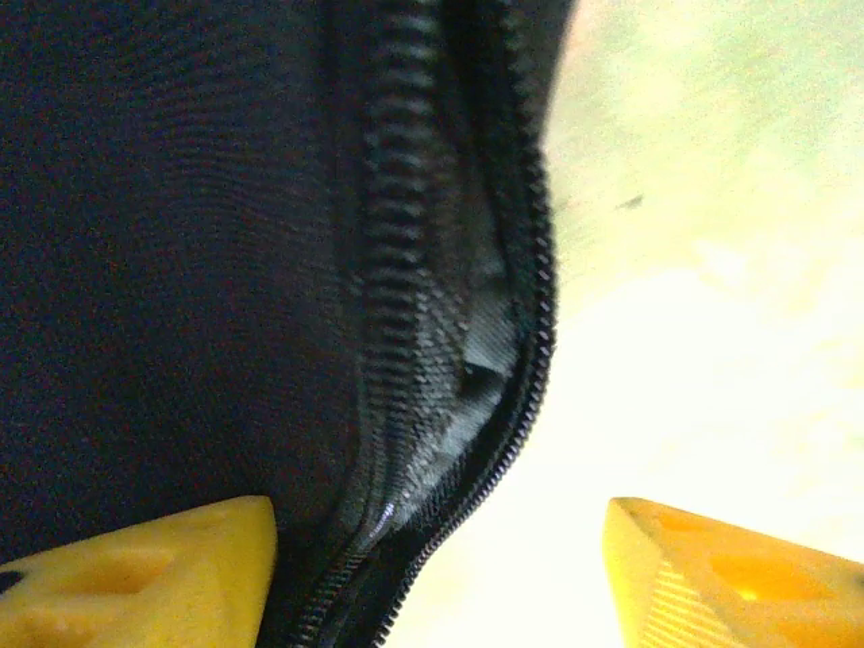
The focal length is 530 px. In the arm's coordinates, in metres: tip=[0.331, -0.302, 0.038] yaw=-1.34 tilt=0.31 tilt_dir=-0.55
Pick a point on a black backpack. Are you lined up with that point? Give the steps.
Black backpack: at (277, 263)
Where the gripper would land: (415, 429)
Gap right in the image ≈ -0.026 m
Gap up in the image ≈ 0.038 m
Image right, in the arm's axes = (cos(yaw), sin(yaw)) = (cos(-1.34), sin(-1.34)) = (0.229, -0.973)
Image up, in the arm's axes = (-sin(yaw), cos(yaw)) = (0.973, 0.229)
Move = gap right × image right + gap up × image up = -0.026 × (0.229, -0.973) + 0.038 × (0.973, 0.229) = (0.031, 0.034) m
New position = tip + move = (0.331, -0.302) + (0.031, 0.034) = (0.362, -0.268) m
Distance to move = √(0.031² + 0.034²) = 0.046 m
Lined up (within 0.02 m)? 0.046 ≥ 0.02, so no
